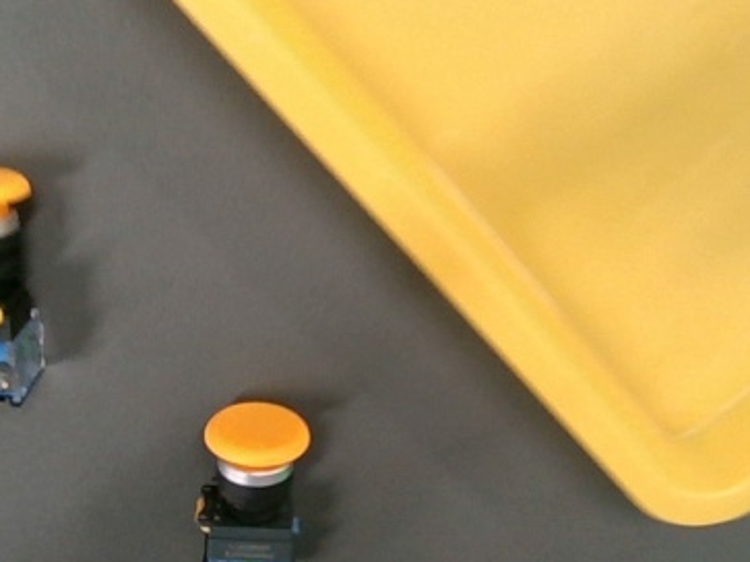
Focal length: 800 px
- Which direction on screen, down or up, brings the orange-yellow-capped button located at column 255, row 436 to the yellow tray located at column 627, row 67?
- up
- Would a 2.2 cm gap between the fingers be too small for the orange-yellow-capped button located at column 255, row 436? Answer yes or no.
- yes
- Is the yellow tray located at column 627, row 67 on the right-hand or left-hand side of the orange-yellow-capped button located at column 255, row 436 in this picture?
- right
